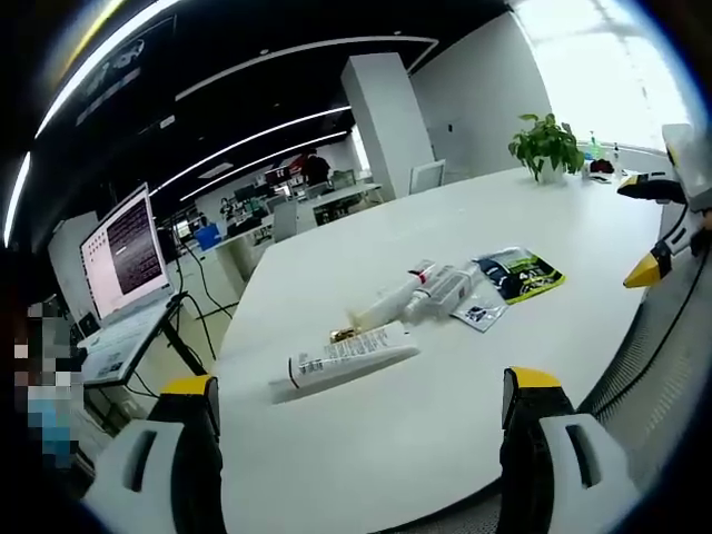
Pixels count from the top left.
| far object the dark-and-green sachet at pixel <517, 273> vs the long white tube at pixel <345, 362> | dark-and-green sachet |
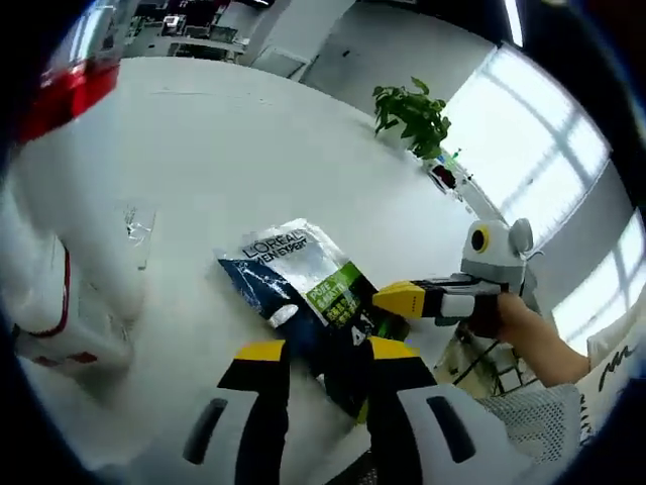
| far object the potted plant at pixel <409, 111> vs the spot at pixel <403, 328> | potted plant at pixel <409, 111> |
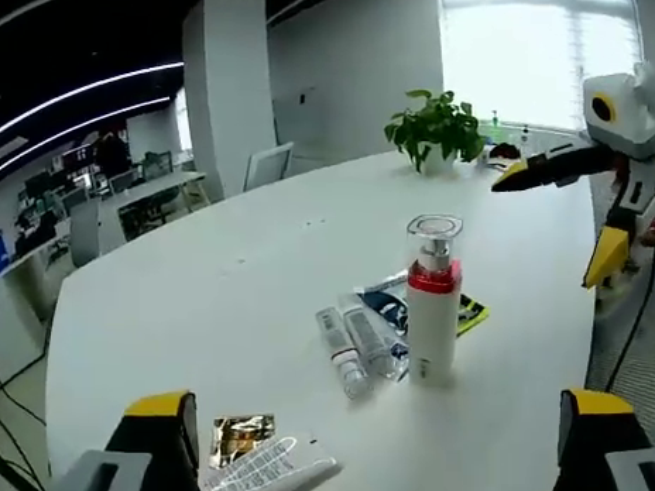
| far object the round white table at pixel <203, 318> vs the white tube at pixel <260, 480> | round white table |
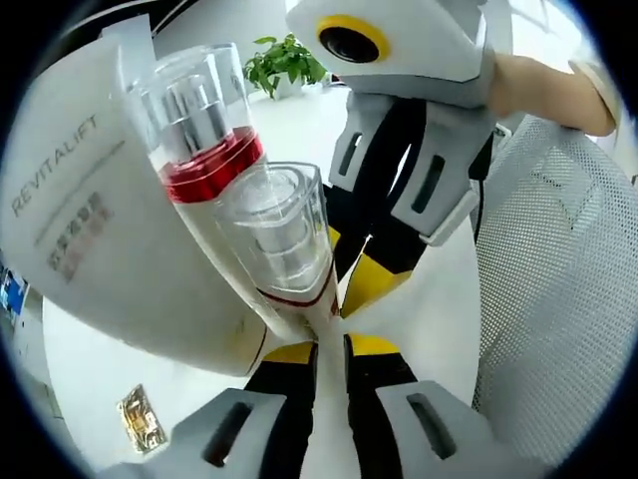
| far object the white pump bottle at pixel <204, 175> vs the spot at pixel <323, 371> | spot at pixel <323, 371> |
